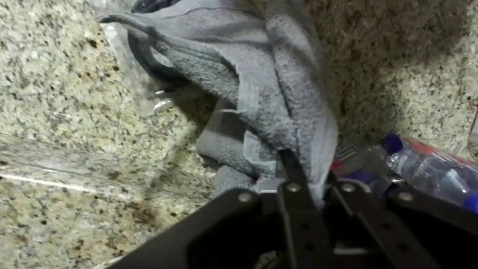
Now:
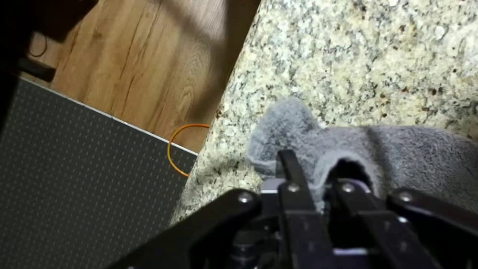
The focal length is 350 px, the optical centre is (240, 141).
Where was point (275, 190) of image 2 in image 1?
on the gripper
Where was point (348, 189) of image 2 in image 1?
on the gripper
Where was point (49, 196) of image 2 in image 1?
out of view
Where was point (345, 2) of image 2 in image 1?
out of view
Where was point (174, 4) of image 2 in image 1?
out of view
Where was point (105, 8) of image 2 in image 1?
out of view
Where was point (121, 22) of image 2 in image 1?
out of view
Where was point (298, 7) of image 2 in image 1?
out of view
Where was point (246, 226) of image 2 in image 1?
on the gripper
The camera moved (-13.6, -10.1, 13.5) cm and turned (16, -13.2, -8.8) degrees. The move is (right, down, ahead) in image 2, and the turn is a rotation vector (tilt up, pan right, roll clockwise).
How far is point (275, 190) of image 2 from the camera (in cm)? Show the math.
Match in image 1: it moves with the camera, so can't triangulate
Estimated depth ≈ 13.0 cm
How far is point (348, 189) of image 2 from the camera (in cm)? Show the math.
Match in image 1: it moves with the camera, so can't triangulate
Estimated depth ≈ 13.0 cm
